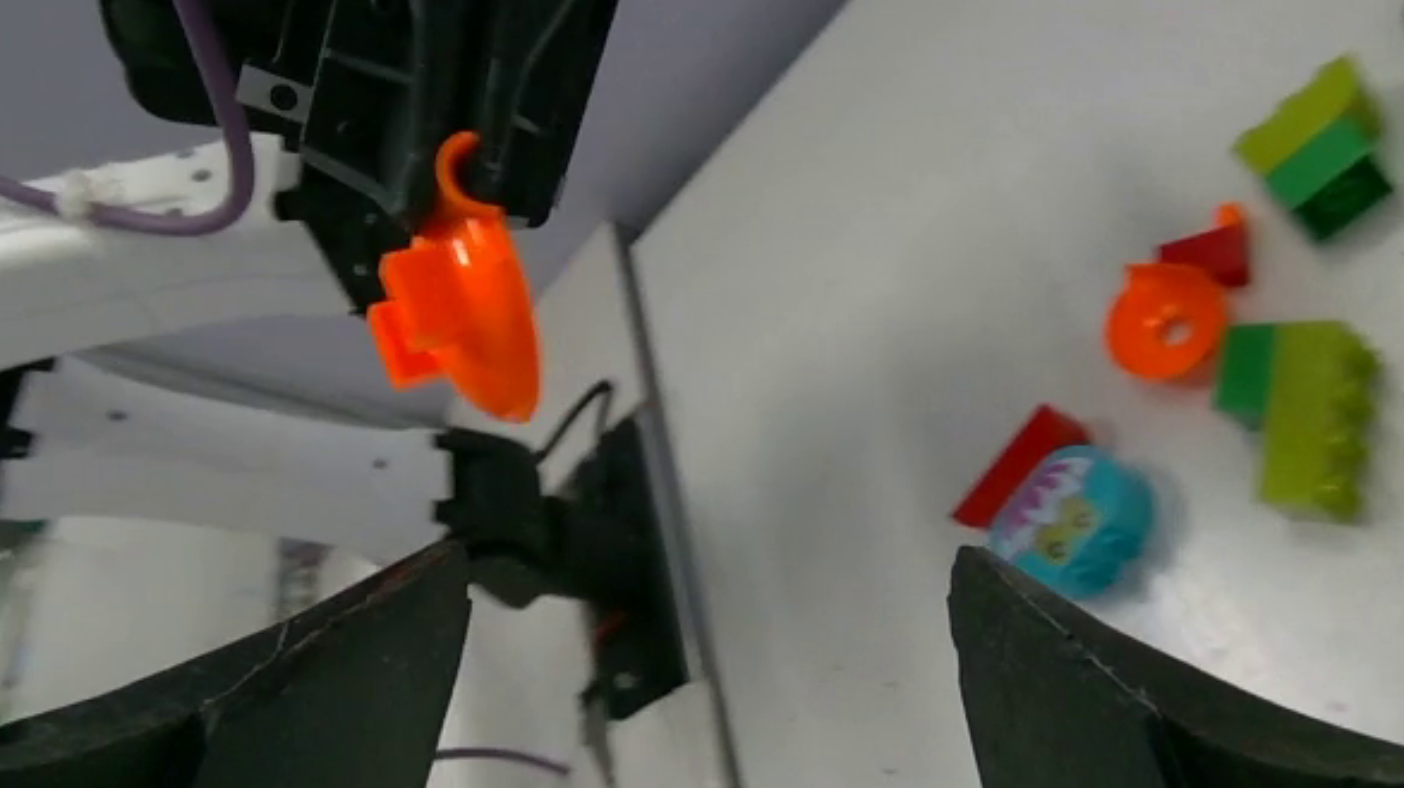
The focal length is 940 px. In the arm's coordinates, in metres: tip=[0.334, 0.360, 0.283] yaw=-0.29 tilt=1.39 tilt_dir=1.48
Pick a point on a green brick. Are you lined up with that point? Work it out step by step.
Green brick: pixel (1244, 372)
Spot straight below the gripper: (1294, 727)
Error right in the image ≈ 0.020 m, ignoring height (the point only appears left of the landing spot because of the viewpoint)
Error up in the image ≈ 0.115 m
Image right, in the arm's axes = (cos(yaw), sin(yaw)) = (cos(-0.29), sin(-0.29)) = (0.958, -0.286)
Image up, in the arm's axes = (-sin(yaw), cos(yaw)) = (0.286, 0.958)
Move = error right × image right + error up × image up = 0.020 × (0.958, -0.286) + 0.115 × (0.286, 0.958) = (0.052, 0.104) m
Goal = tip + move = (0.334, 0.360) + (0.052, 0.104) = (0.386, 0.464) m
Distance to move = √(0.052² + 0.104²) = 0.116 m
Lined up (within 0.02 m)? 0.116 ≥ 0.02, so no
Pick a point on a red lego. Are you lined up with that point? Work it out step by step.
Red lego: pixel (1048, 432)
Spot straight below the gripper: (1294, 727)
Error right in the image ≈ -0.057 m
Error up in the image ≈ 0.119 m
Image right, in the arm's axes = (cos(yaw), sin(yaw)) = (cos(-0.29), sin(-0.29)) = (0.958, -0.286)
Image up, in the arm's axes = (-sin(yaw), cos(yaw)) = (0.286, 0.958)
Move = error right × image right + error up × image up = -0.057 × (0.958, -0.286) + 0.119 × (0.286, 0.958) = (-0.021, 0.130) m
Goal = tip + move = (0.334, 0.360) + (-0.021, 0.130) = (0.313, 0.490) m
Distance to move = √((-0.021)² + 0.130²) = 0.132 m
Lined up (within 0.02 m)? 0.132 ≥ 0.02, so no
